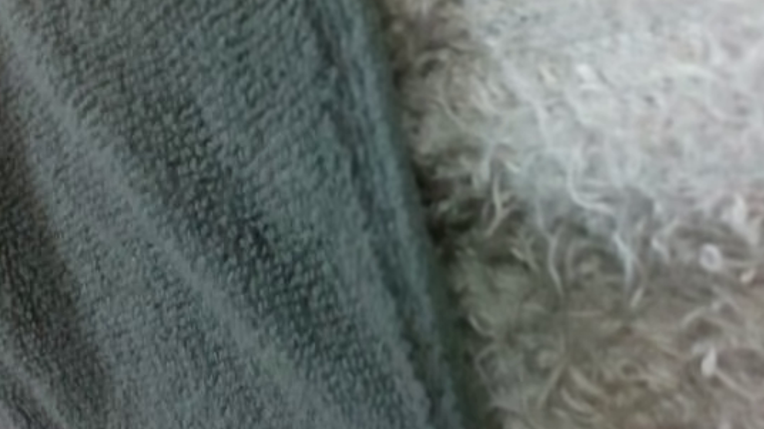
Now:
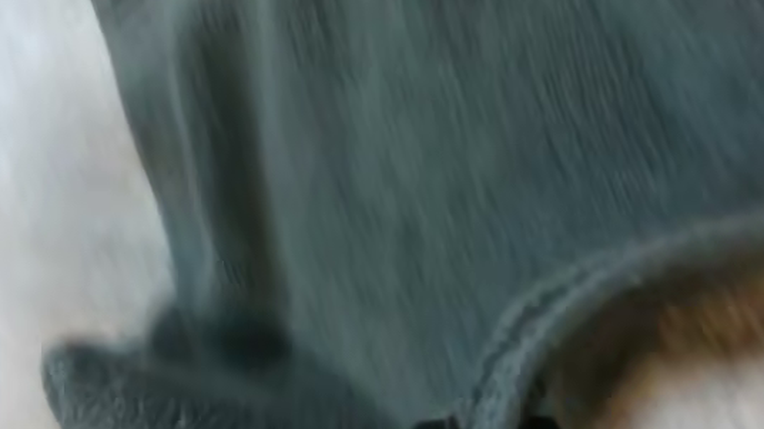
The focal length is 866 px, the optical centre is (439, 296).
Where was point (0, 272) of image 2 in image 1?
out of view
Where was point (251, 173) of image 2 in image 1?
out of view
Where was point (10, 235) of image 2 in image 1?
out of view
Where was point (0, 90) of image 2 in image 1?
out of view
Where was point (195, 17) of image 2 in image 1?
out of view
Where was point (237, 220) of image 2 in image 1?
out of view
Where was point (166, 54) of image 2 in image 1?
out of view
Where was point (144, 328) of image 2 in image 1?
out of view
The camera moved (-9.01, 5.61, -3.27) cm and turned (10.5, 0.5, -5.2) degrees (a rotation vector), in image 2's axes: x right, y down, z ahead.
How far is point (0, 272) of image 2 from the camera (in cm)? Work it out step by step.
In image 1: out of view, so can't triangulate
Depth by eye ≈ 46.8 cm
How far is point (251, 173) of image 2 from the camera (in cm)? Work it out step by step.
In image 1: out of view, so can't triangulate
Depth by eye ≈ 29.5 cm
